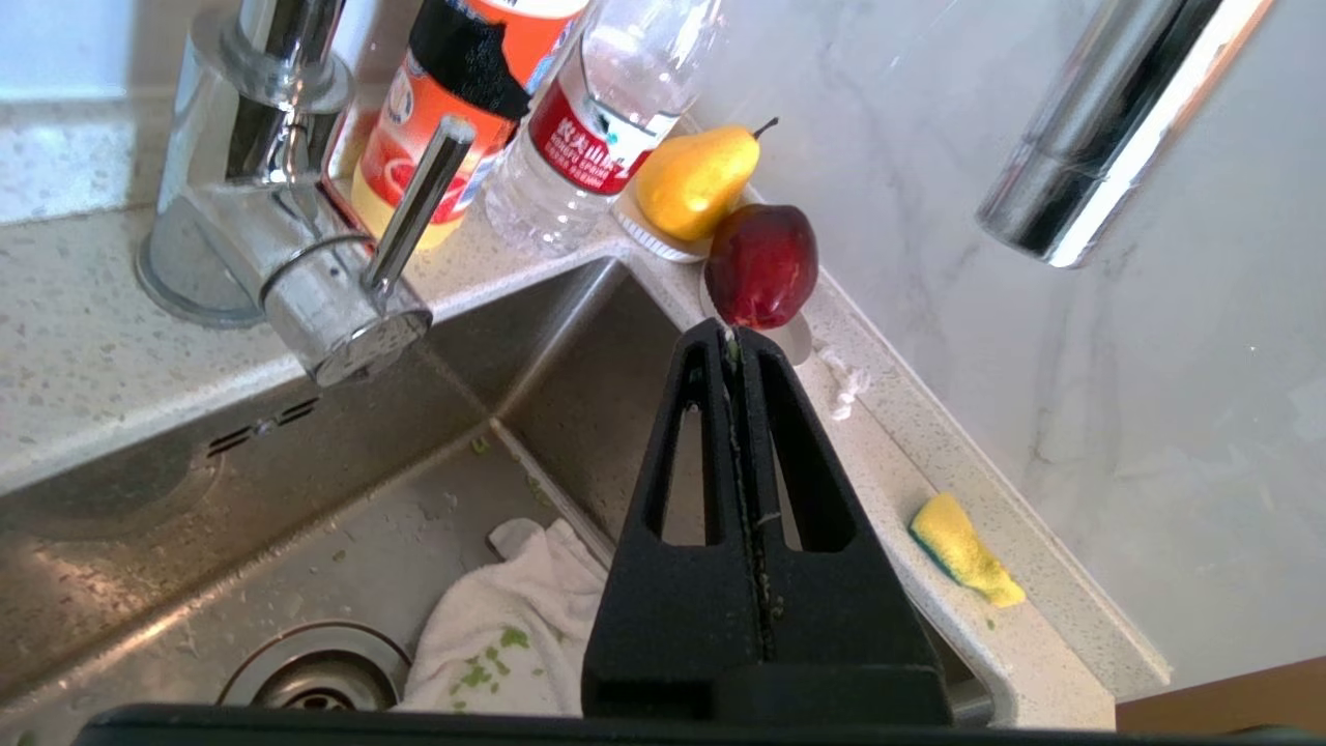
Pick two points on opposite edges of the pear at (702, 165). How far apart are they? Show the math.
Real size ≈ 8.9 cm
Edges: (655, 228), (734, 125)
Size in pixels = √((734 − 655)² + (228 − 125)²) = 130 px
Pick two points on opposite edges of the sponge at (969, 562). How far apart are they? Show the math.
Real size ≈ 9.6 cm
Edges: (924, 505), (1006, 608)
Size in pixels = √((1006 − 924)² + (608 − 505)²) = 132 px
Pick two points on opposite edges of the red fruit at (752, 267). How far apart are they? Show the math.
Real size ≈ 8.0 cm
Edges: (703, 267), (818, 267)
Size in pixels = 818 − 703 = 115 px
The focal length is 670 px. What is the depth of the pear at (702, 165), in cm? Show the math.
Distance from the camera = focal length × real size ÷ size in pixels = 670 × 8.9 ÷ 130 = 45.9 cm
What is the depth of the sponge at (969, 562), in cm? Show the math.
Distance from the camera = focal length × real size ÷ size in pixels = 670 × 9.6 ÷ 132 = 48.7 cm
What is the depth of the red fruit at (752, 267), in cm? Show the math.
Distance from the camera = focal length × real size ÷ size in pixels = 670 × 8.0 ÷ 115 = 46.6 cm
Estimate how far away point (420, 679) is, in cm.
42.0
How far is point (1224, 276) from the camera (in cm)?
40.9
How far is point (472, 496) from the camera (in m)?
0.53
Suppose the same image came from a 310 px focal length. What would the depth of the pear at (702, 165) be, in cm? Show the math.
Distance from the camera = focal length × real size ÷ size in pixels = 310 × 8.9 ÷ 130 = 21.2 cm
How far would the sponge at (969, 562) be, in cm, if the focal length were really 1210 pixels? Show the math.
Distance from the camera = focal length × real size ÷ size in pixels = 1210 × 9.6 ÷ 132 = 88.0 cm
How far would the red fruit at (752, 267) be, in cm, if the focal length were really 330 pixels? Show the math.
Distance from the camera = focal length × real size ÷ size in pixels = 330 × 8.0 ÷ 115 = 23.0 cm
